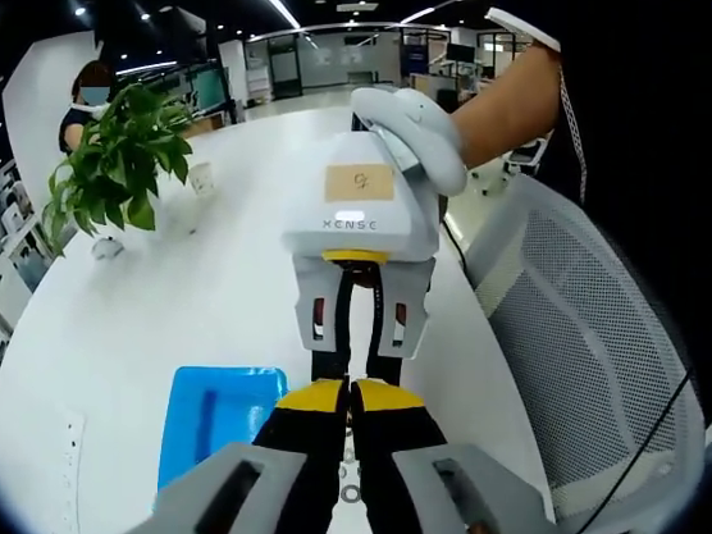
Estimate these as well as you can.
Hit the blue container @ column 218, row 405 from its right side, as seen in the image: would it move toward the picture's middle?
No
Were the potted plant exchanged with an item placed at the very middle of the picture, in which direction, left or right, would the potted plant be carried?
Right
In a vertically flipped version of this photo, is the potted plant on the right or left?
Left
